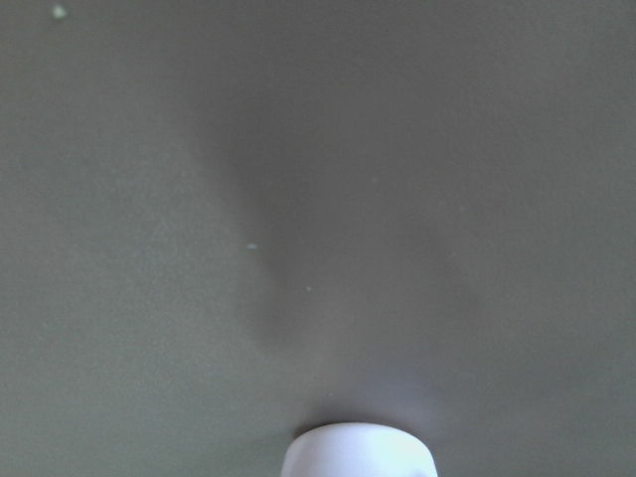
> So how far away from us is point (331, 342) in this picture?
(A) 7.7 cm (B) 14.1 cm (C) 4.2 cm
(B)
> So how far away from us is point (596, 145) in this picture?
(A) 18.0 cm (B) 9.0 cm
(B)
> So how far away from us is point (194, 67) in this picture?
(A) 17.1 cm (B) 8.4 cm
(B)
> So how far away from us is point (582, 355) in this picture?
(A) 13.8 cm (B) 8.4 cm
(A)
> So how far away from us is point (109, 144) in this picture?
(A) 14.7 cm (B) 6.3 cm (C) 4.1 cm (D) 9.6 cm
(D)
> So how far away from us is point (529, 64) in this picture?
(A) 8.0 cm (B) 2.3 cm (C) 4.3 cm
(A)
